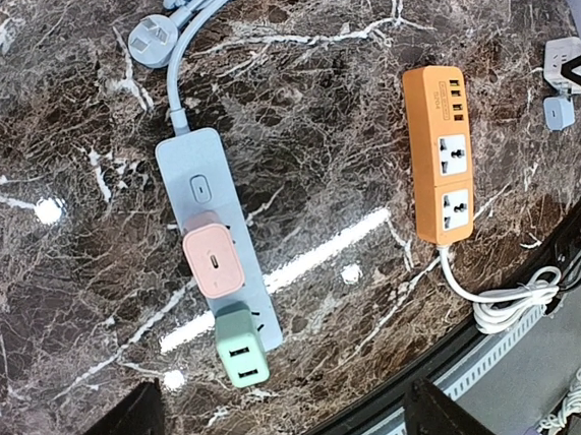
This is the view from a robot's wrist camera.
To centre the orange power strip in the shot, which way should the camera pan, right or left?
right
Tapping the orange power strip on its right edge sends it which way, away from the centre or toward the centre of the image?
toward the centre
